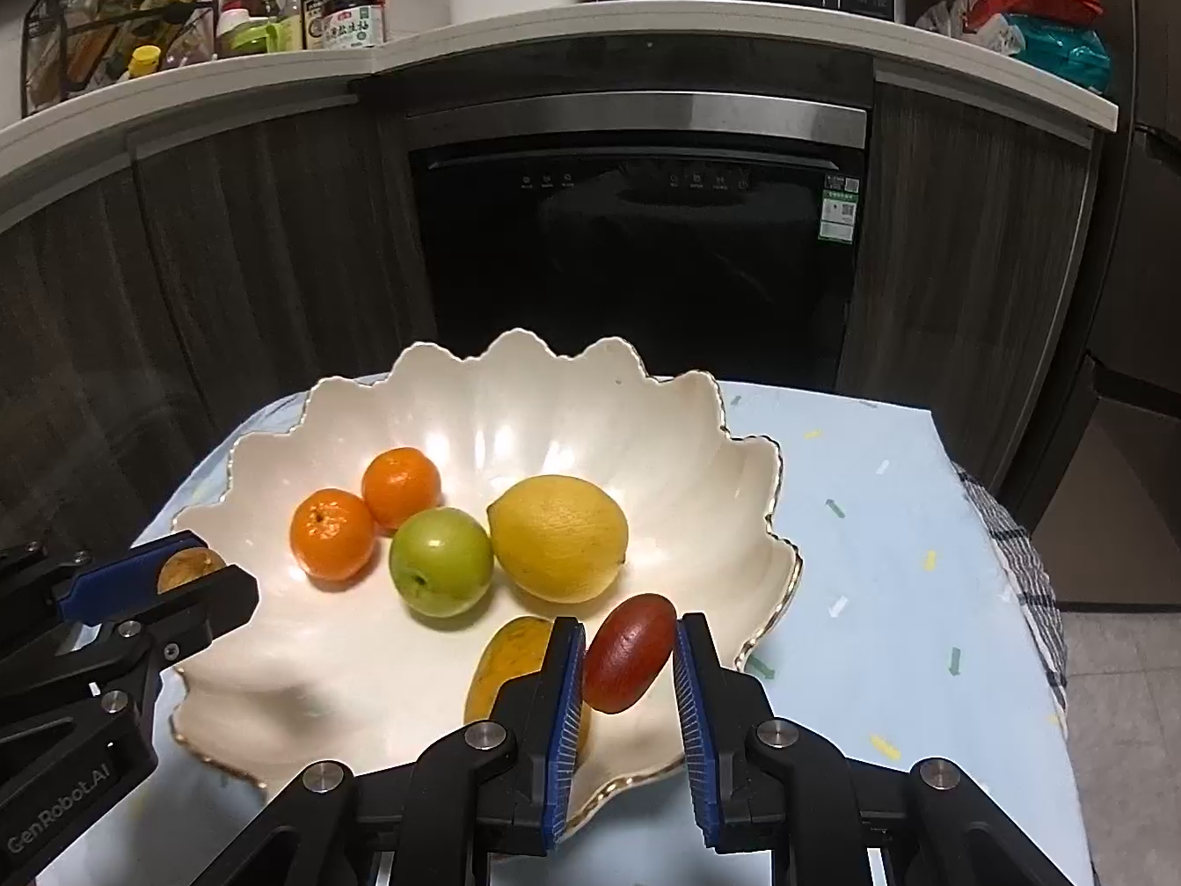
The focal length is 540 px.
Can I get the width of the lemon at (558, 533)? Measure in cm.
about 5.8 cm
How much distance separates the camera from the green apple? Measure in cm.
about 21.5 cm
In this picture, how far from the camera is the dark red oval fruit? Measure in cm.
about 11.1 cm
